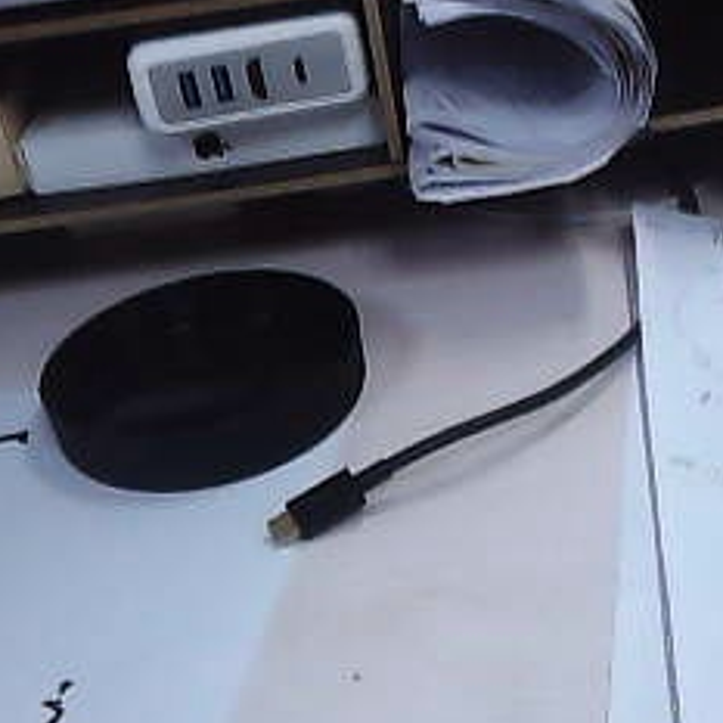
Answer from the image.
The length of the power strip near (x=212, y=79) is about 8 centimeters.
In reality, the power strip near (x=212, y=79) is 3 centimeters wide.
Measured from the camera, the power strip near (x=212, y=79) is 46 centimeters away.
